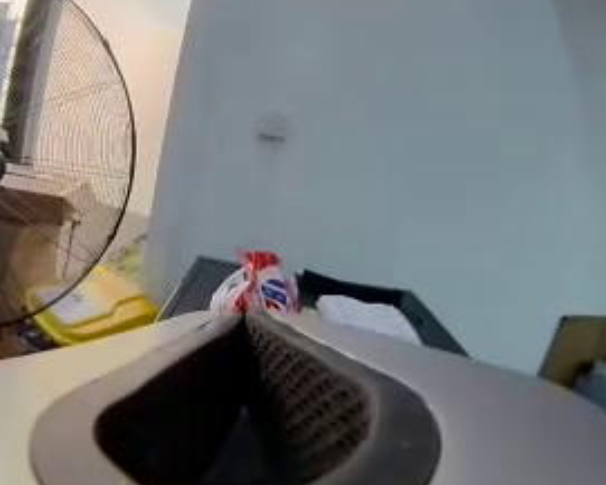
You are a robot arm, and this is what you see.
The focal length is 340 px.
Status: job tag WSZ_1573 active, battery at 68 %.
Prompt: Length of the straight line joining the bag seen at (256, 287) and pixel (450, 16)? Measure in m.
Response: 1.129 meters.

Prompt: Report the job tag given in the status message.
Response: The job tag is WSZ_1573.

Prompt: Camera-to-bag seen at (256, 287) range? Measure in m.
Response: 0.565 meters.

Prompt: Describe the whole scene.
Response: A dark gripper points over a pale surface toward a red, white and blue plastic package and a dark container with something white in it. A plain pale wall fills most of the background. On the left are a round wire fan guard and a yellow container, and a brown box-like object sits at the right edge.

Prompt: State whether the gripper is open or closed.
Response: The gripper looks closed, with its two fingers meeting at the tips.

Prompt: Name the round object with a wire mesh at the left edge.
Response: A fan

